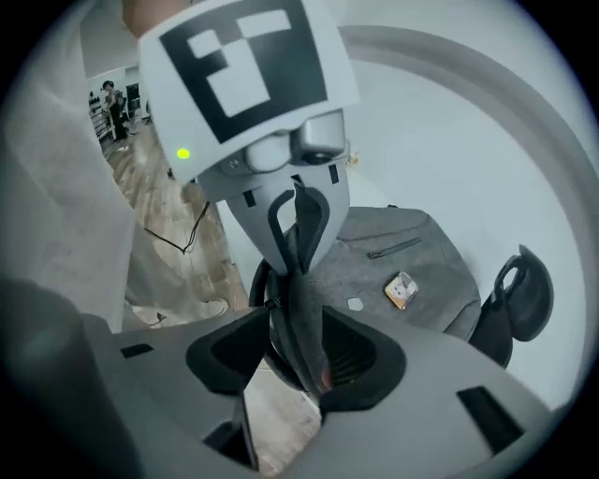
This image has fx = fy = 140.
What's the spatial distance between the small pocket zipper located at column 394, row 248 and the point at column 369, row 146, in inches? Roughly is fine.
About 28 inches.
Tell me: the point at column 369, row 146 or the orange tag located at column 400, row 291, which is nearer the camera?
The orange tag located at column 400, row 291.
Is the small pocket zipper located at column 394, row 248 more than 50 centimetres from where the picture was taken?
No.
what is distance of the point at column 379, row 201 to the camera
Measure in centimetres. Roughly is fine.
About 49 centimetres.
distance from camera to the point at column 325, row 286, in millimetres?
About 170 millimetres.
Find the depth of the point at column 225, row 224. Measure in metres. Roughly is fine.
About 0.23 metres.
